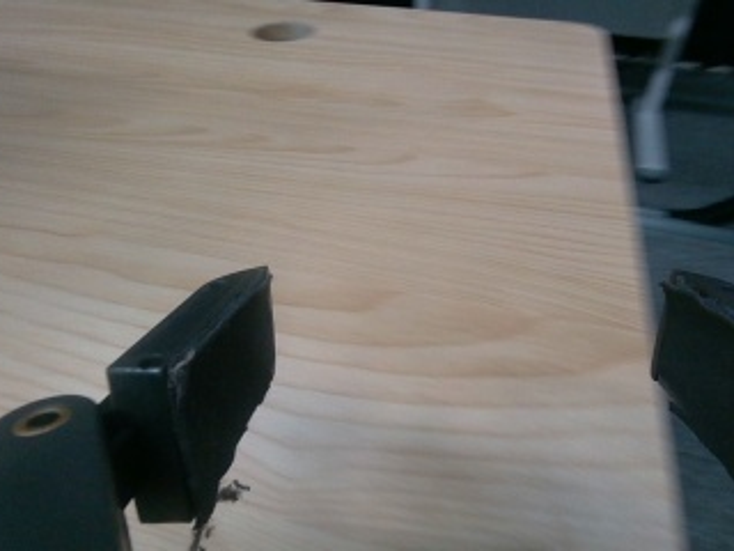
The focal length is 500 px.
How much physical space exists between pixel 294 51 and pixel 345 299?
0.263 meters

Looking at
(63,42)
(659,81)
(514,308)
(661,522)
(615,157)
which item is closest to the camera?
(661,522)

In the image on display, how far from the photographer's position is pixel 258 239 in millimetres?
215

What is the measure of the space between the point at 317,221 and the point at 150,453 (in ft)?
0.527

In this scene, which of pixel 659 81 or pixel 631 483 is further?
pixel 659 81

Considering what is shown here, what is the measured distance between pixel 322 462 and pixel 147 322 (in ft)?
0.278

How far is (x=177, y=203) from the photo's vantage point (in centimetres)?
23.7

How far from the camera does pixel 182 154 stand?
10.61 inches

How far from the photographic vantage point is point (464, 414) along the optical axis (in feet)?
0.493

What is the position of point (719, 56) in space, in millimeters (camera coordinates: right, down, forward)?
(1229, -767, 1619)

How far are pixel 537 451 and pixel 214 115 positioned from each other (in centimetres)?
25.7

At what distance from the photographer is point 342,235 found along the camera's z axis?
0.705ft

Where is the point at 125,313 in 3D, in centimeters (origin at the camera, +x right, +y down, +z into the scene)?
(-8.6, 1.4, 18.7)

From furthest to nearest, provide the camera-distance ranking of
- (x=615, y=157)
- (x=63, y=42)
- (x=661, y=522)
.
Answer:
(x=63, y=42) > (x=615, y=157) > (x=661, y=522)

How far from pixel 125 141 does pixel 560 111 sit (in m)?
0.249

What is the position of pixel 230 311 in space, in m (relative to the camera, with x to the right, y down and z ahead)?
(-0.021, 0.006, 0.081)

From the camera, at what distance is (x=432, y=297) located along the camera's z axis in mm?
187

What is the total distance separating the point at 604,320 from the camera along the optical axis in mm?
175

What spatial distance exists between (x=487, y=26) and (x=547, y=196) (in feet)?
0.812

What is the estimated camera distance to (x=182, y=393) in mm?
67

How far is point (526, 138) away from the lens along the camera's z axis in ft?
0.882

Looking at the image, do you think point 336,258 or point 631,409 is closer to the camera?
point 631,409

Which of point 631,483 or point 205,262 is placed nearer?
point 631,483
